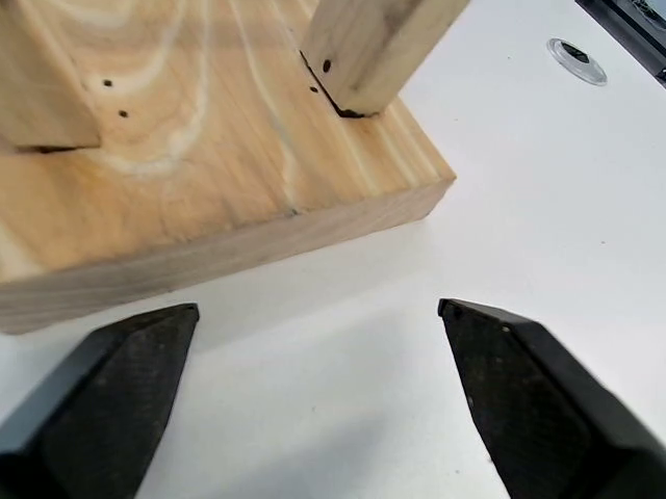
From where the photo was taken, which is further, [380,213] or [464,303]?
[380,213]

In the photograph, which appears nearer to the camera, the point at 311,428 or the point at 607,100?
the point at 311,428

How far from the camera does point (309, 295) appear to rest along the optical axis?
12.2cm

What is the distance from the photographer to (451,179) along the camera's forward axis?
0.13 metres

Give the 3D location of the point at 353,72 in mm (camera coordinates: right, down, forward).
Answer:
(9, -75, 119)

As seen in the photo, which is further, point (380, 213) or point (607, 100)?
point (607, 100)

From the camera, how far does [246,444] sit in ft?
0.32

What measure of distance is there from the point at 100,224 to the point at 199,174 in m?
0.03

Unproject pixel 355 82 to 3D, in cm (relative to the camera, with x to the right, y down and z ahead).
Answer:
(1.0, -7.1, 12.0)

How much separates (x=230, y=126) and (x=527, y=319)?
10.7cm

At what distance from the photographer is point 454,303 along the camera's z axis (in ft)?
0.30

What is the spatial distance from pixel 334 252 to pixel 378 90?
0.215 feet

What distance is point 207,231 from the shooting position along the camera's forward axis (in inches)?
3.60

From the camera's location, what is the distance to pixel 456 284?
14.1 cm

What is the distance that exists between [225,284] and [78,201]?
0.05m

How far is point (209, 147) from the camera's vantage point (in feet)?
0.34

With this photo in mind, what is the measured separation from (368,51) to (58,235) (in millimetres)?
112

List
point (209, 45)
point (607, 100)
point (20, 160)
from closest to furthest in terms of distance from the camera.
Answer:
point (20, 160) < point (209, 45) < point (607, 100)

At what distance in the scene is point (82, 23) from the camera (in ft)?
0.36

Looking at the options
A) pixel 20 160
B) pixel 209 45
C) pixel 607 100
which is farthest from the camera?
pixel 607 100

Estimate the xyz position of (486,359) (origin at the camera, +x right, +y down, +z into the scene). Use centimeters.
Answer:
(3.7, 2.1, 7.5)

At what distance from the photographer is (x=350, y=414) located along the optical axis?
0.11m

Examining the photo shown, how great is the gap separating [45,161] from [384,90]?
11.5cm
